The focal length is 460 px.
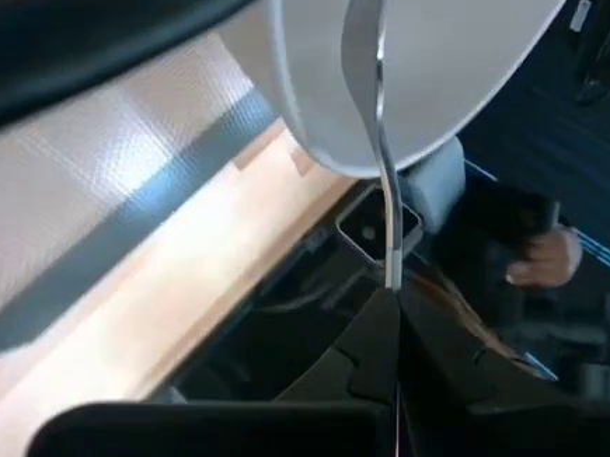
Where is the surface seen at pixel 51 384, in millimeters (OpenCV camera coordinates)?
(-107, 67, 204)

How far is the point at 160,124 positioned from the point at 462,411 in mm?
136

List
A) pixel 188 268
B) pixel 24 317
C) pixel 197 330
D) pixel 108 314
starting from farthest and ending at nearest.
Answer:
1. pixel 197 330
2. pixel 188 268
3. pixel 108 314
4. pixel 24 317

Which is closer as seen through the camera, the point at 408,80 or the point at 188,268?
the point at 408,80

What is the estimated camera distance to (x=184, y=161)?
0.178 metres

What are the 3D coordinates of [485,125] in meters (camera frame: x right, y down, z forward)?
(0.819, -0.467, 1.980)

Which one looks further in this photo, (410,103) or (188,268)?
(188,268)

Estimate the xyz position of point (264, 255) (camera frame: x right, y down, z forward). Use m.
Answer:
(-0.023, 0.016, 0.272)

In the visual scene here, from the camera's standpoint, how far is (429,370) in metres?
0.072

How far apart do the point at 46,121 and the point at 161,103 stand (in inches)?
1.36

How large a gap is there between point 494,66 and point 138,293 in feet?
0.559

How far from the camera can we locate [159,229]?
191mm

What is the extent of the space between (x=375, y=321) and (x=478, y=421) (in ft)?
0.112

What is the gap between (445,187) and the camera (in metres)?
0.698

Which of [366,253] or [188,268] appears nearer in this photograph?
[188,268]

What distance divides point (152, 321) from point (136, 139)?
10.7 centimetres

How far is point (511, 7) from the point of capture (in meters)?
0.144

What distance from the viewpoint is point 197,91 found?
0.161m

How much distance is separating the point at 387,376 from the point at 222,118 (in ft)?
0.448

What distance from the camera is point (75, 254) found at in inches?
6.64

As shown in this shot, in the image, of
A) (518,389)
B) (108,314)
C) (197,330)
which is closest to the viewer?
(518,389)

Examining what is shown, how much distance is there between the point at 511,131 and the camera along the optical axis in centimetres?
191.7

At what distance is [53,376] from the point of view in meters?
0.202
